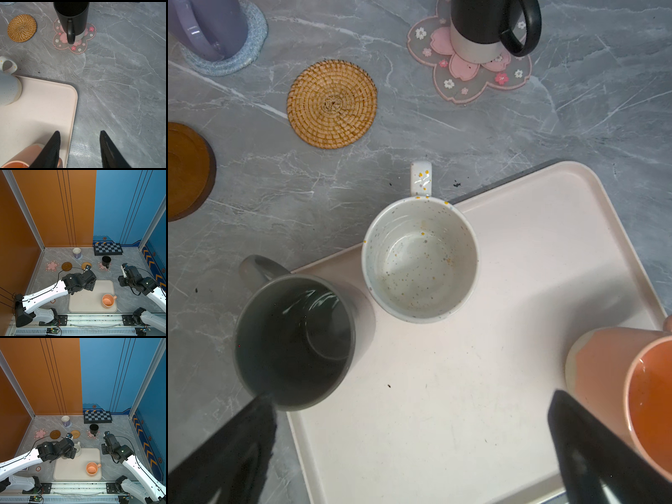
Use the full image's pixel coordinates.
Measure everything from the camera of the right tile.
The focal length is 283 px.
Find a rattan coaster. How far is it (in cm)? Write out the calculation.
Location: (331, 104)
Edge pixels: (286, 104), (377, 104)
Size in pixels = 377 - 286 = 91 px
True size ≈ 10.8 cm
Distance = focal length * true size / size in pixels = 283 * 10.8 / 91 = 33.6 cm
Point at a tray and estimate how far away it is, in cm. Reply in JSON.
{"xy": [455, 415], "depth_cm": 27.9}
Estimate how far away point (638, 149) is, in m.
0.324
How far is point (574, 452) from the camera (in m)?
0.082
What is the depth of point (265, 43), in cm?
35.6
